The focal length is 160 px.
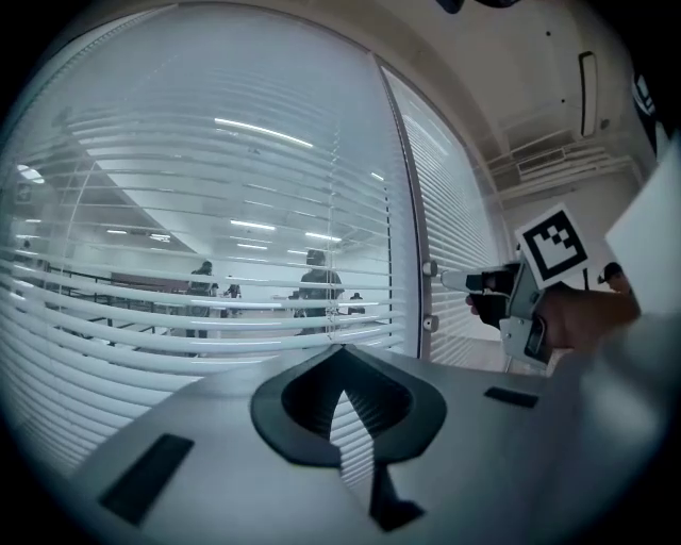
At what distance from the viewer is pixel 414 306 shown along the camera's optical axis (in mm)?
271

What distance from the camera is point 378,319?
0.231m

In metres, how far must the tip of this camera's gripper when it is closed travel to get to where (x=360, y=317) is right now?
0.108

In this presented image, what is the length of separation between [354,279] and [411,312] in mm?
128

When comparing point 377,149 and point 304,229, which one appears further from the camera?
point 377,149

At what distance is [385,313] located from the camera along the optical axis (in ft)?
0.785

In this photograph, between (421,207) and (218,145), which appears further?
(421,207)

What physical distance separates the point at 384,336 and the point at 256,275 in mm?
198

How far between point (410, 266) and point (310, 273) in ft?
0.603

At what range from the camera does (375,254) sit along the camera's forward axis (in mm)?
247

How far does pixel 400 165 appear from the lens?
0.317m

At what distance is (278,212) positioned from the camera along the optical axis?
182mm

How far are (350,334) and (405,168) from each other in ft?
1.228

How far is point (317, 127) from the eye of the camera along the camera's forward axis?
221mm

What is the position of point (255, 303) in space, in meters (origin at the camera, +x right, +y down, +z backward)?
(-0.092, 0.035, -0.157)

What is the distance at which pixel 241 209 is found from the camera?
0.527ft

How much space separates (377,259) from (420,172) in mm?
302

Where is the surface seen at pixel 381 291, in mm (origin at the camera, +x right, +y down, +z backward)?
(61, 31, -245)

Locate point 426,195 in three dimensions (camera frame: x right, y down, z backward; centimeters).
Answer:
(20.5, -18.6, -34.6)

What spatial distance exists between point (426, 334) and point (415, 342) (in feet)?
0.083

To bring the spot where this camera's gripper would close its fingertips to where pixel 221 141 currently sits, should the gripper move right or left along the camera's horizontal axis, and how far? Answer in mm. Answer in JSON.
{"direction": "left", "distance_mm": 164}

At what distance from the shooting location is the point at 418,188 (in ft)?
1.072

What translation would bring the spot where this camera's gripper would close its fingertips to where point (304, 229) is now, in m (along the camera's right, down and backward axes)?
(-0.055, -0.107, -0.088)

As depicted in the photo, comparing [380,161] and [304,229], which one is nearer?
[304,229]

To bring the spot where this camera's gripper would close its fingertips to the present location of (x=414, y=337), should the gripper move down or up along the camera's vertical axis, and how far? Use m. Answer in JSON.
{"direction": "down", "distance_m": 0.067}
